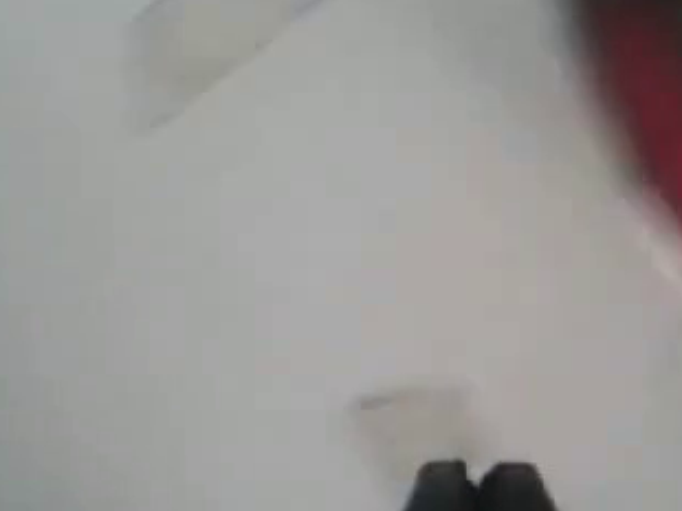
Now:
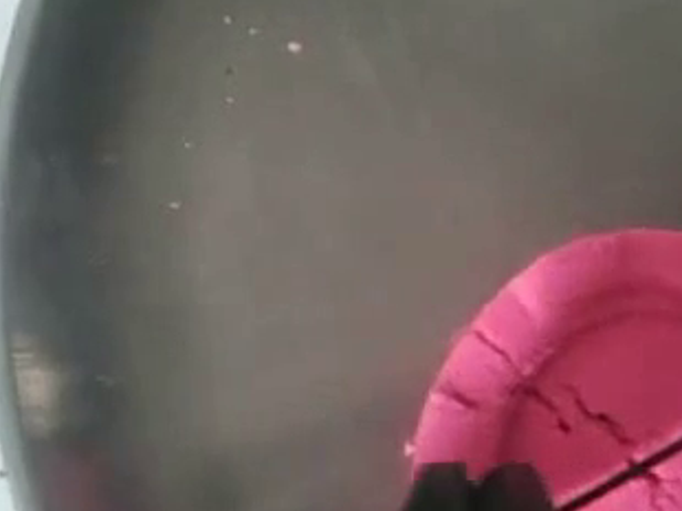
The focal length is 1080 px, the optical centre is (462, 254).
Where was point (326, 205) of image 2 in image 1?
out of view
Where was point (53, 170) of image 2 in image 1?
out of view
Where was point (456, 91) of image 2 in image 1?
out of view
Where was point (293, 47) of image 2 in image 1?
out of view
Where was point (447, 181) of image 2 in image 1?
out of view
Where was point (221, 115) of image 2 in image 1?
out of view
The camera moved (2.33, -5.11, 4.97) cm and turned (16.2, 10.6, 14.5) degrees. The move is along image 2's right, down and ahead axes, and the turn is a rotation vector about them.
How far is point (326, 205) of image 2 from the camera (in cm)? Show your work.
In image 1: out of view, so can't triangulate
Depth ≈ 17.5 cm
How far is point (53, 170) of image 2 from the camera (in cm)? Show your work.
In image 1: out of view, so can't triangulate
Depth ≈ 17.2 cm
